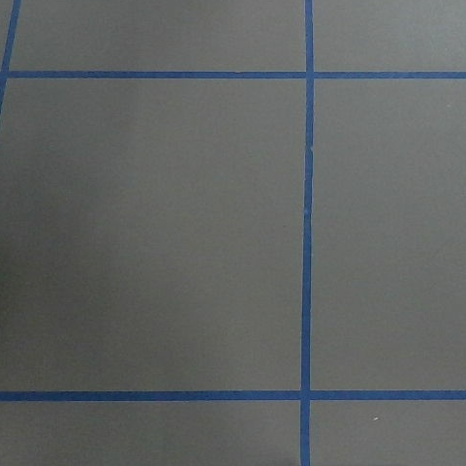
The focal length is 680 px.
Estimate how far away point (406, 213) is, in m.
0.833
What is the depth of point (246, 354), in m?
0.771
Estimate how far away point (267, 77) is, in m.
0.899
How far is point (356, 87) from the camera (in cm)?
89.5
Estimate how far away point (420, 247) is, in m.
0.818
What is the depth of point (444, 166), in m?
0.856
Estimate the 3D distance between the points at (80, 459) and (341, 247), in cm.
36.8
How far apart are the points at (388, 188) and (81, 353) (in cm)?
40.8
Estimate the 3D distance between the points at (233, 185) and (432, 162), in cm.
25.2
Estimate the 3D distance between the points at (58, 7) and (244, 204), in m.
0.389
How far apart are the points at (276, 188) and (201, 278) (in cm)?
14.3
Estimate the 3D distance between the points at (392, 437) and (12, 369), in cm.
43.3
